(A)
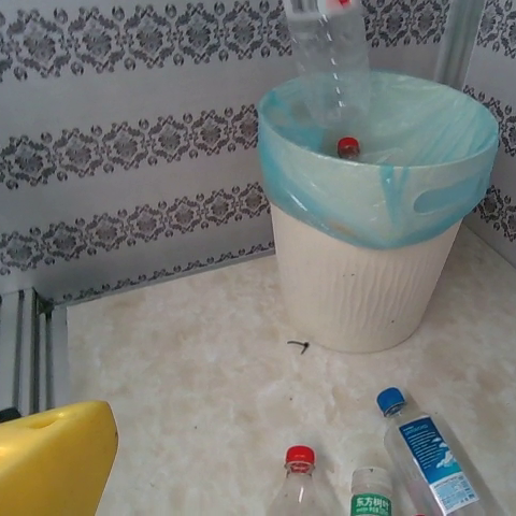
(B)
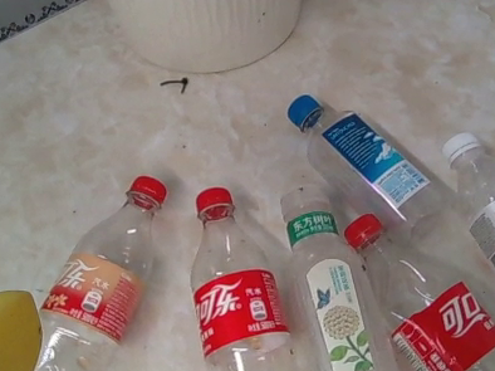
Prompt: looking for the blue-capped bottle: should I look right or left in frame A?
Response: right

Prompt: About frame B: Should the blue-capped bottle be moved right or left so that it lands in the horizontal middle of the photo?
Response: left

